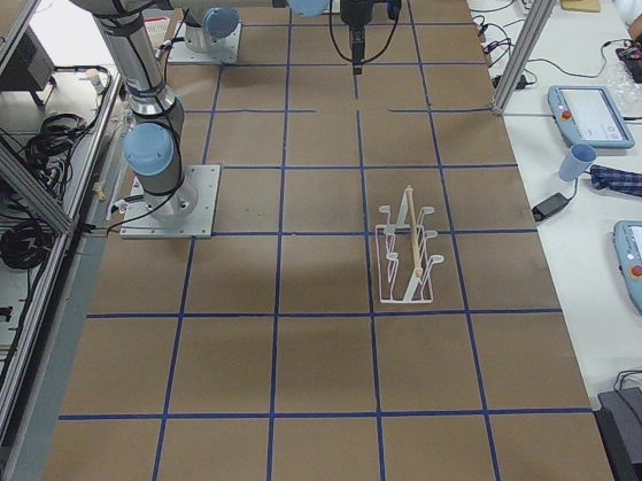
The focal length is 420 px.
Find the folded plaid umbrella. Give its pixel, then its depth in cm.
(605, 178), 132.6 cm
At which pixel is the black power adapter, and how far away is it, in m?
(541, 211), 1.287 m
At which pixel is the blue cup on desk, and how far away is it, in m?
(580, 156), 1.314 m
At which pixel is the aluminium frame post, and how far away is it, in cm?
(541, 9), 110.3 cm
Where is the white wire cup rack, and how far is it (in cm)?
(411, 257), 93.7 cm
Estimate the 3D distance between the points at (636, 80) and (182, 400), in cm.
190.0
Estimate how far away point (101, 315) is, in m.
1.064
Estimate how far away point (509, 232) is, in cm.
117.8
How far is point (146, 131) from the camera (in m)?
1.043
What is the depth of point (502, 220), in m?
1.198
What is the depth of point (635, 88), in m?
1.572
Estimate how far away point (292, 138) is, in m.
1.362
